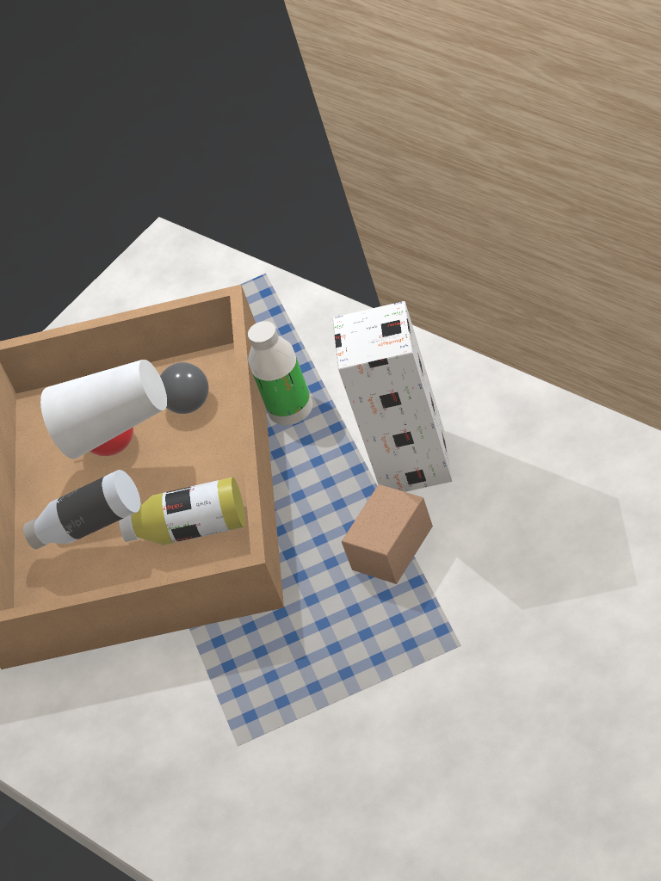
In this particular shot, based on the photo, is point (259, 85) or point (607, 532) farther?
point (259, 85)

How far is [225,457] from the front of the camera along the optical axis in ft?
7.91

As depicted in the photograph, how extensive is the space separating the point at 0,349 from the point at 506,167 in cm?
65.2

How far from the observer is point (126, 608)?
2241 mm

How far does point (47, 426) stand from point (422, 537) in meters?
0.41

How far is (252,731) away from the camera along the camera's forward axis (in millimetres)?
2170

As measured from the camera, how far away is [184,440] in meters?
2.44

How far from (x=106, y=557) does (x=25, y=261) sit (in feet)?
5.67

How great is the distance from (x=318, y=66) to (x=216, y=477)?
66.3cm

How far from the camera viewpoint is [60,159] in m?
4.17

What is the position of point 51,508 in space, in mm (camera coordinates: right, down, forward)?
(-290, 71, 2324)

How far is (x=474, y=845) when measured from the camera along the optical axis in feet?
6.66

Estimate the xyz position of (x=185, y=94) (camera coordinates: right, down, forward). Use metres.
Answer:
(-0.272, -0.650, 4.204)

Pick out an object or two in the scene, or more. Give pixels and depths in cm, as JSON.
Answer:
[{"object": "box", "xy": [387, 533], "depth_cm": 222.8}]

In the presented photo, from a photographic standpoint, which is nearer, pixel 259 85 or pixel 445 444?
pixel 445 444

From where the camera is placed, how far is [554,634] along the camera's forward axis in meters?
2.16

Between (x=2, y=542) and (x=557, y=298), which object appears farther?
(x=557, y=298)

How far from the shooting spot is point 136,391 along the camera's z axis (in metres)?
2.32
